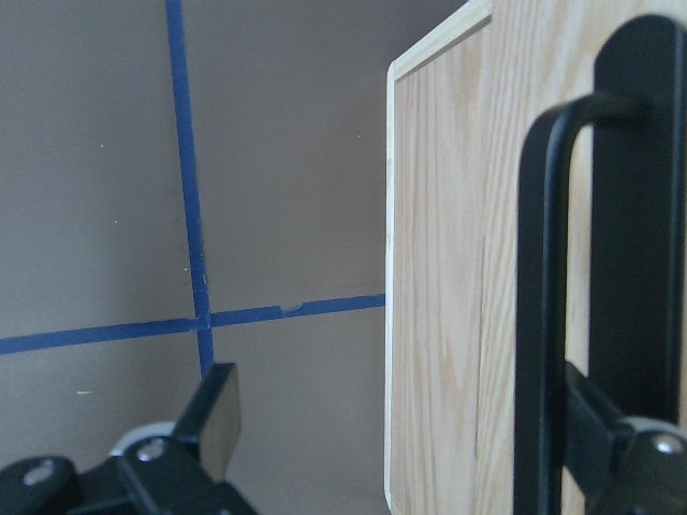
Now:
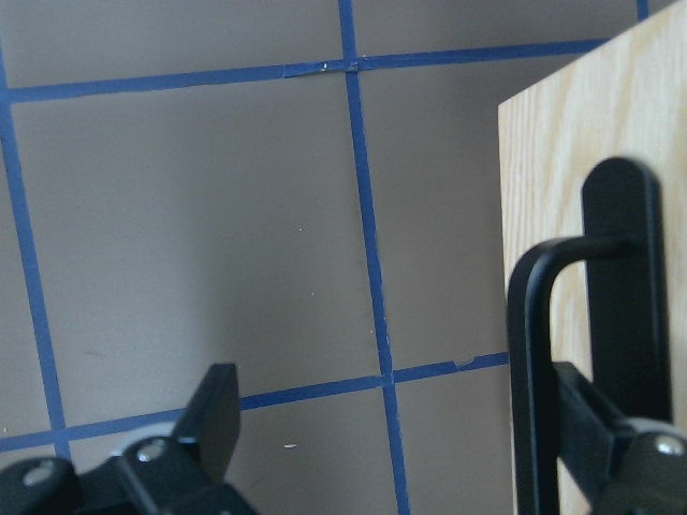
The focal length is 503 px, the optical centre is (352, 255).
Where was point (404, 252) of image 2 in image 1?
[226, 183]
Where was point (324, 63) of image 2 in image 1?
out of view
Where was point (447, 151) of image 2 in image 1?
[280, 73]
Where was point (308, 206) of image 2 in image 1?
[113, 120]
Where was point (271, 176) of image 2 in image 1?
[66, 80]
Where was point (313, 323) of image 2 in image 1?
[116, 255]
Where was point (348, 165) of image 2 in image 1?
[163, 77]
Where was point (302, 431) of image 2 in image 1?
[99, 377]
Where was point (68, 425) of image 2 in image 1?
out of view
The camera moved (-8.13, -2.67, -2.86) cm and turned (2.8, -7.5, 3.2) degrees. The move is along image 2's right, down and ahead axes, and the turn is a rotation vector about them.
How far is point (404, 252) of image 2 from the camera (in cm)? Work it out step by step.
In image 1: (226, 183)
Lens distortion: small
Corrected for the turn = (226, 183) rotated by (-2.8, 7.5, -3.2) degrees = (292, 214)
Parallax in x = 292 − 404 = -112 px
Pixels from centre = 292 − 352 = -60 px
Depth = (focal length × move right − pixels from centre × move ahead) ÷ parallax = (503 × (-8.13) − (-60) × (-2.86)) ÷ (-112) = (-4089.39 − 171.6) ÷ (-112) = -4260.99 ÷ (-112) = 38.0 cm
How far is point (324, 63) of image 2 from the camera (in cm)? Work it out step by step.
In image 1: out of view, so can't triangulate
Estimated depth ≈ 36.5 cm
